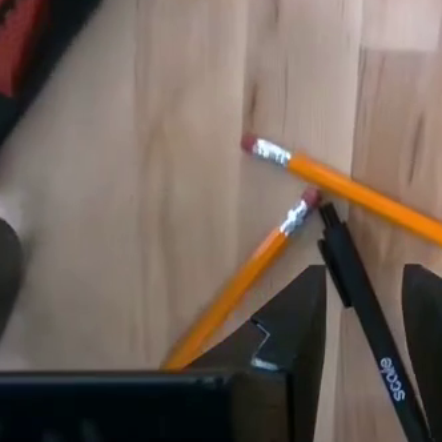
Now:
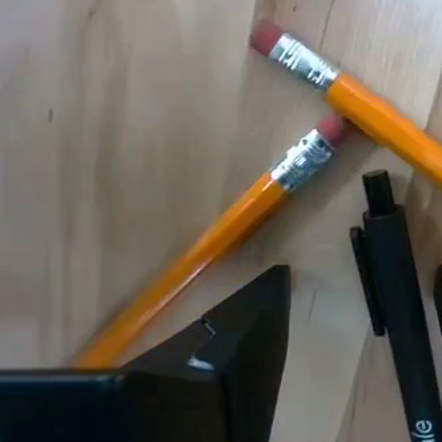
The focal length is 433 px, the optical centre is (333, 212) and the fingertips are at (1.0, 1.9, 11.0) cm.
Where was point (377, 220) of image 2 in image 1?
[331, 231]
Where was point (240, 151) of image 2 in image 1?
[246, 213]
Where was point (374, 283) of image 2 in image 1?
[338, 273]
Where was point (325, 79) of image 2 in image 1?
[285, 159]
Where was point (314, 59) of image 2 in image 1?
[278, 149]
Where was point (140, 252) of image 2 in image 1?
[192, 292]
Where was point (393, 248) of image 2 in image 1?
[344, 249]
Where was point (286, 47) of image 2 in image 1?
[261, 145]
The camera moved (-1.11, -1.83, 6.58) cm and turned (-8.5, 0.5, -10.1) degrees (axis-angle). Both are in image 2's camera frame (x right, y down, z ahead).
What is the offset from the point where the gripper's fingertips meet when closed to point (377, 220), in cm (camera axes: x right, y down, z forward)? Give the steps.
Match in image 1: (331, 231)
Lens distortion: small
Without the rotation = (331, 231) rotated by (8.5, -0.5, 10.1) degrees = (330, 166)
Shift in y = 166 - 220 = -54 px
Pixels from centre = 166 - 212 = -46 px
Depth = (focal length * move down - pixels from centre * move ahead) / shift = (433 * (-1.83) - (-46) * 6.58) / (-54) = (-792.39 - (-302.68)) / (-54) = -489.71 / (-54) = 9.1 cm
Right of the camera = (x - centre x) * depth / focal length = (377 - 333) * 9.1 / 433 = 0.9 cm
Down from the camera = (y - centre y) * depth / focal length = (220 - 212) * 9.1 / 433 = 0.2 cm
From the fingertips = (right, down, depth) - fingertips = (0.9, 0.2, 9.1) - (1.0, 1.9, 11.0) = (-0.1, -1.7, -1.9) cm
Would closing now pinch that exact spot? no
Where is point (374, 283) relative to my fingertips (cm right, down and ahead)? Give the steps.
Match in image 1: (338, 273)
Lens distortion: small
Without the rotation = (338, 273) rotated by (8.5, -0.5, 10.1) degrees = (329, 208)
Shift in y = 208 - 283 = -75 px
Pixels from centre = 208 - 212 = -4 px
Depth = (focal length * move down - pixels from centre * move ahead) / shift = (433 * (-1.83) - (-4) * 6.58) / (-75) = (-792.39 - (-26.32)) / (-75) = -766.07 / (-75) = 10.2 cm
Right of the camera = (x - centre x) * depth / focal length = (374 - 333) * 10.2 / 433 = 1.0 cm
Down from the camera = (y - centre y) * depth / focal length = (283 - 212) * 10.2 / 433 = 1.7 cm
From the fingertips = (right, down, depth) - fingertips = (1.0, 1.7, 10.2) - (1.0, 1.9, 11.0) = (0.0, -0.2, -0.8) cm
Would closing now pinch that exact spot? yes
